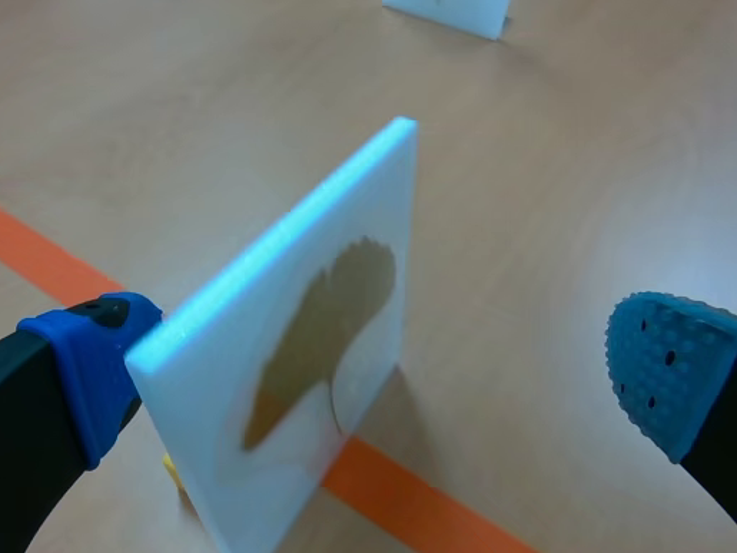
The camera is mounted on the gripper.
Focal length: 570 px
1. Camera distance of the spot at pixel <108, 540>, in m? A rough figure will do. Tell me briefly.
0.16 m from the camera.
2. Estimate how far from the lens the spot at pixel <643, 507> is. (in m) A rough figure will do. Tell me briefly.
Approximately 0.17 m.
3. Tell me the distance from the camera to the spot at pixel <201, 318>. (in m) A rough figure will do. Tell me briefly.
The camera is 0.09 m from the spot at pixel <201, 318>.
